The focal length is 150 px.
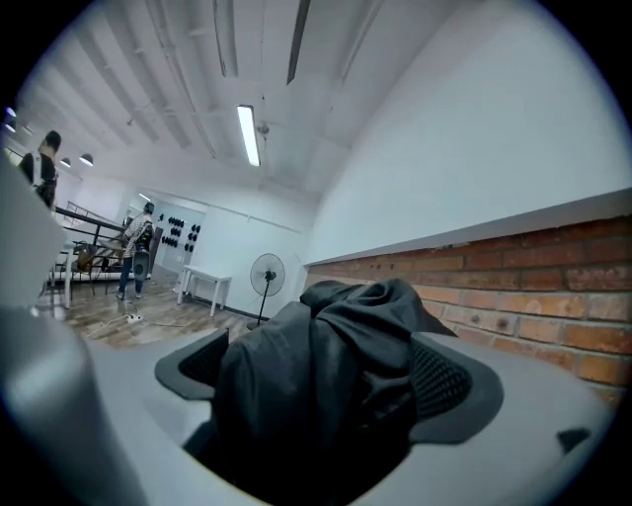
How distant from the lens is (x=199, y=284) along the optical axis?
8.854ft

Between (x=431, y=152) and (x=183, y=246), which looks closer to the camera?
(x=431, y=152)

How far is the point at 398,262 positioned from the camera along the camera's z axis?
0.69 m

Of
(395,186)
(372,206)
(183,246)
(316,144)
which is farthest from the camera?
(183,246)

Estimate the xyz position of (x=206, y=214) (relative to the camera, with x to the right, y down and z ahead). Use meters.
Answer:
(-2.425, -0.933, 2.816)

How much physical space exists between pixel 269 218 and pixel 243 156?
5.421 feet

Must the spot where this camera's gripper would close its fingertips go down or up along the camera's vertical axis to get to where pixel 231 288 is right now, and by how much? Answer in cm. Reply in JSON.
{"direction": "down", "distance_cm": 59.5}

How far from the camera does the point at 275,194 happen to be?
3172 mm

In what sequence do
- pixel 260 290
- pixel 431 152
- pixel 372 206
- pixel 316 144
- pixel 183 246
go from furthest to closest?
pixel 183 246 → pixel 260 290 → pixel 316 144 → pixel 372 206 → pixel 431 152

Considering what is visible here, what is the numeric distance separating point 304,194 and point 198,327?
331.1cm

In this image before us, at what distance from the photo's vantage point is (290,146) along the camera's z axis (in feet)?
7.16

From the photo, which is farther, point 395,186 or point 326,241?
point 326,241

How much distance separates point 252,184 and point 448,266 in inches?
145.33

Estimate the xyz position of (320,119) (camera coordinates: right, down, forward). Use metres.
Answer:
(0.056, -1.853, 1.584)

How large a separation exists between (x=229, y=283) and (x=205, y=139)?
320.6 centimetres

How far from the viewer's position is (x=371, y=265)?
924 mm

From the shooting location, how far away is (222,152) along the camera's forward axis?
110.53 inches

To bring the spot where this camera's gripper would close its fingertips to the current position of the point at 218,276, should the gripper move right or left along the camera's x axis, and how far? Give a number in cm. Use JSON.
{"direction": "left", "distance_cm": 182.6}

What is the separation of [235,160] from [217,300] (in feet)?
10.79

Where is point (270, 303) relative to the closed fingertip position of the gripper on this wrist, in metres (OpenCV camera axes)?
(-0.961, 0.933, 2.874)

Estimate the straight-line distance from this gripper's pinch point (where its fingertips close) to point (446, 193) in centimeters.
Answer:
55.9

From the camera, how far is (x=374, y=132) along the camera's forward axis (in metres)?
1.09

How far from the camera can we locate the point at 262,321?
2.79 metres

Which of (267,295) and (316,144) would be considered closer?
(316,144)

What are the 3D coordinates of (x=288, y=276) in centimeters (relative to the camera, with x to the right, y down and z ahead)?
(-58.0, 41.0, 311.1)

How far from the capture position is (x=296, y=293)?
3.04m

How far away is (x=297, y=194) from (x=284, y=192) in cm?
29.9
